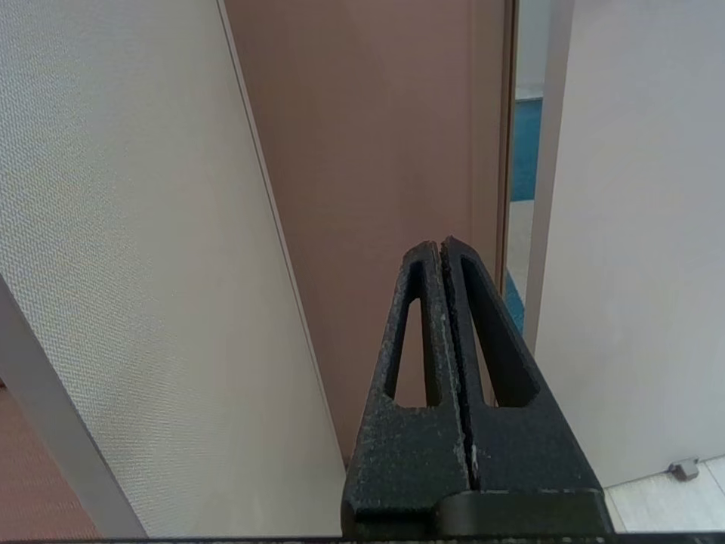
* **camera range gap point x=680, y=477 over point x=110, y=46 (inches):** 23.6
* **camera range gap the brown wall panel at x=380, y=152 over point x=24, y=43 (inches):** 18.5
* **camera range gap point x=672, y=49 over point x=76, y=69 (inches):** 10.2
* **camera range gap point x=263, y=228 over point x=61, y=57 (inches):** 12.3
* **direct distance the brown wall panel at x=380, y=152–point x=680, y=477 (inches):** 31.6
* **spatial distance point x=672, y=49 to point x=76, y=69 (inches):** 20.9
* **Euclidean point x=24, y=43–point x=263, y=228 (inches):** 13.3
